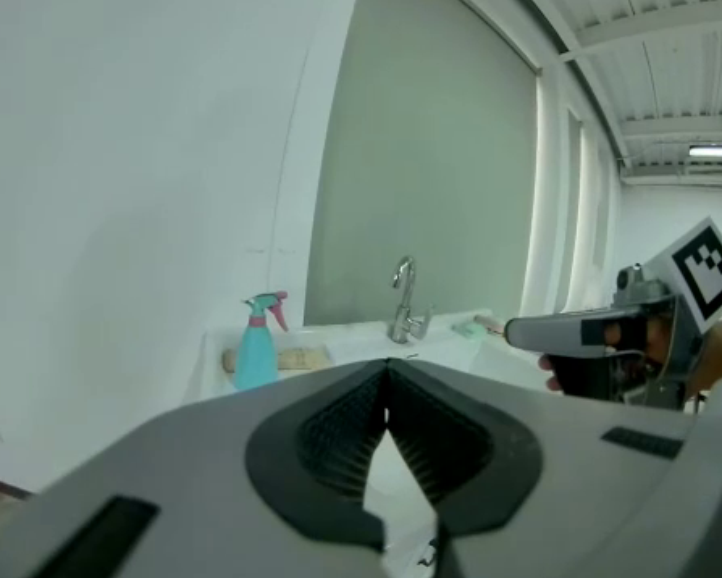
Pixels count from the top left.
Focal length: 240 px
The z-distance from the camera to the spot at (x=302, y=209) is 56.6 centimetres.
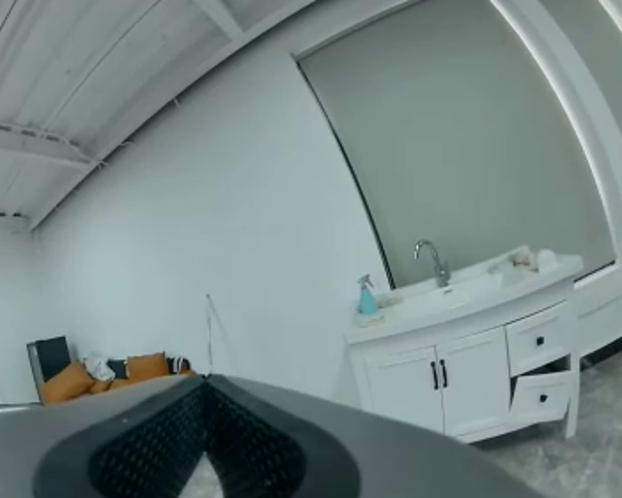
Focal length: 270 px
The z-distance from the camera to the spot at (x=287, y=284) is 168.7 centimetres.
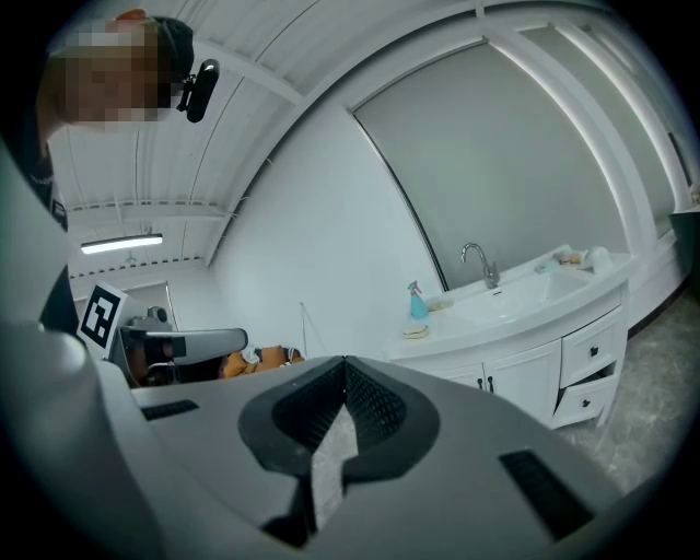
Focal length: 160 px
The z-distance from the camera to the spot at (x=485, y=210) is 82.3 centimetres.
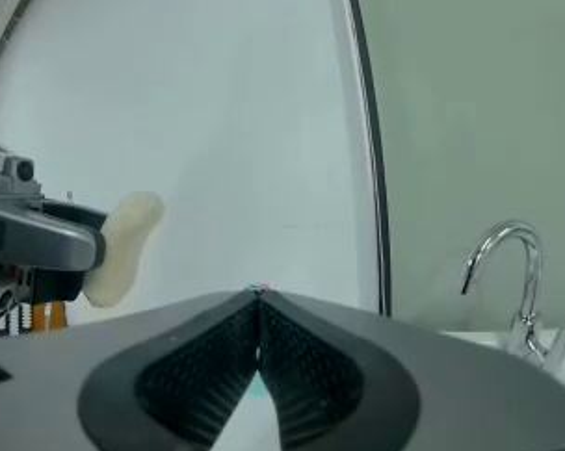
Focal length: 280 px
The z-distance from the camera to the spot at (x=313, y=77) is 47.0 centimetres.
